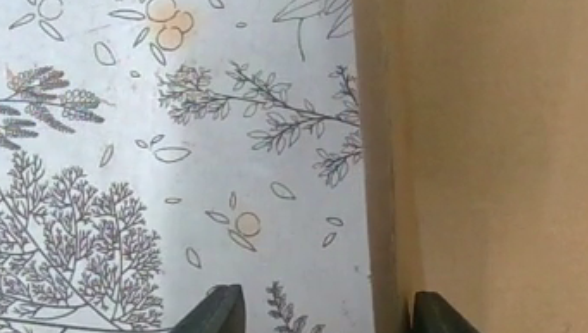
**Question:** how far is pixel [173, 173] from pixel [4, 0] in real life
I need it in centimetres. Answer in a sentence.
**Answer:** The vector from pixel [4, 0] to pixel [173, 173] has a length of 8.0 cm.

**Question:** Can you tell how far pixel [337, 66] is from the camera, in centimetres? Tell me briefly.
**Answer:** Pixel [337, 66] lies at roughly 22.1 cm from the camera.

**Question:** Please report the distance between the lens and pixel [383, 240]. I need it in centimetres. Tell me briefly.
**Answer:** The distance between the lens and pixel [383, 240] is 14.5 cm.

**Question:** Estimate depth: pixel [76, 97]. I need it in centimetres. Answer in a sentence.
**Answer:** Seen from the camera, pixel [76, 97] lies at a depth of 23.7 cm.

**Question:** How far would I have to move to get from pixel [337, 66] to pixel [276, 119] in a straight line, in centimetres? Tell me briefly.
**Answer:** The straight-line distance between pixel [337, 66] and pixel [276, 119] is 2.4 cm.

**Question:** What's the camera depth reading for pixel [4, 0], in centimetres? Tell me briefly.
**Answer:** The depth at pixel [4, 0] is 24.6 cm.

